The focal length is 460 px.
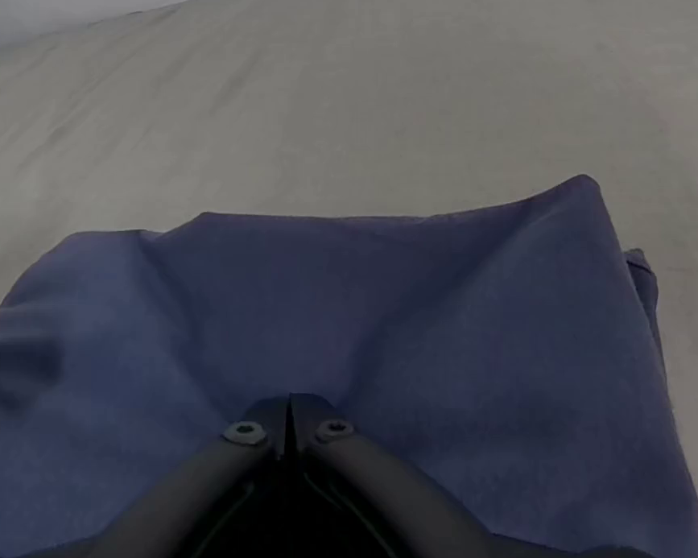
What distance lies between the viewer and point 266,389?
139mm

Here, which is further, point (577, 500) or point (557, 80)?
point (557, 80)

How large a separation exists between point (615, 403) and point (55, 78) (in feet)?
2.11

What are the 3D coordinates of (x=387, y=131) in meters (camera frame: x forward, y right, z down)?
(0.244, 0.022, -0.081)

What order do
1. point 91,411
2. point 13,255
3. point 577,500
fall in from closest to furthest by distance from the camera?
point 577,500 → point 91,411 → point 13,255

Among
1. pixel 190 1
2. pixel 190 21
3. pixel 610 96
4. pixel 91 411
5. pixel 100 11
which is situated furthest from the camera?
pixel 100 11

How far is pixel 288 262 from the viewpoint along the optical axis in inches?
6.21

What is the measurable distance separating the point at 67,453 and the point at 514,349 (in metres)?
0.14

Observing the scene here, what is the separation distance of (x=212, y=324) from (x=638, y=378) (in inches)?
5.28

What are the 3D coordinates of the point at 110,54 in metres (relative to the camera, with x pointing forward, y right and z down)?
(0.490, -0.310, -0.287)

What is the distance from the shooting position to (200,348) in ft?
0.48

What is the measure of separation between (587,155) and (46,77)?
2.093 ft

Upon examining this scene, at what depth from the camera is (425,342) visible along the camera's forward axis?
13.8cm

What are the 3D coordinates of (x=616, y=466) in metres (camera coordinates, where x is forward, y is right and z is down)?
(0.103, 0.070, 0.051)

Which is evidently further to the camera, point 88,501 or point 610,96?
point 610,96

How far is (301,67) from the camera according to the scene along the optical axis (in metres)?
0.33

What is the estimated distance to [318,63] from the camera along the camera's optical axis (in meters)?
0.33

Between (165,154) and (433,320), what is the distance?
0.21 meters

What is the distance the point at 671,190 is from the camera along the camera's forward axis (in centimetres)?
17.9

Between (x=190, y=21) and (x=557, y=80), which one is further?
(x=190, y=21)

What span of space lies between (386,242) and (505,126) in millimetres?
124

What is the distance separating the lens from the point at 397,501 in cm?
7.0

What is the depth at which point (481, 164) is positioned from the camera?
8.35 inches
